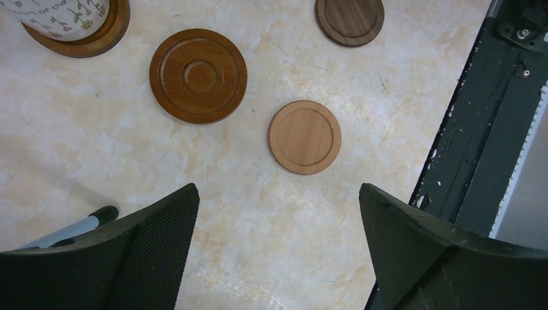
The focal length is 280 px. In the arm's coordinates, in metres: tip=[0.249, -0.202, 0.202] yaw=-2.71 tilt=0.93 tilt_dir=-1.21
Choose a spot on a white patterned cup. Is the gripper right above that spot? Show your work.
White patterned cup: at (67, 19)
Spot straight below the gripper: (263, 180)
Error right in the image ≈ -0.190 m
Error up in the image ≈ 0.155 m
Image right, in the arm's axes = (cos(yaw), sin(yaw)) = (cos(-2.71), sin(-2.71)) = (-0.908, -0.418)
Image up, in the arm's axes = (-sin(yaw), cos(yaw)) = (0.418, -0.908)
Move = error right * image right + error up * image up = -0.190 * (-0.908, -0.418) + 0.155 * (0.418, -0.908) = (0.237, -0.061) m
Target = tip + move = (0.249, -0.202) + (0.237, -0.061) = (0.486, -0.263) m
Length of the move = sqrt(0.237^2 + (-0.061)^2) = 0.245 m
Lined up (within 0.02 m)? 0.245 >= 0.02, so no
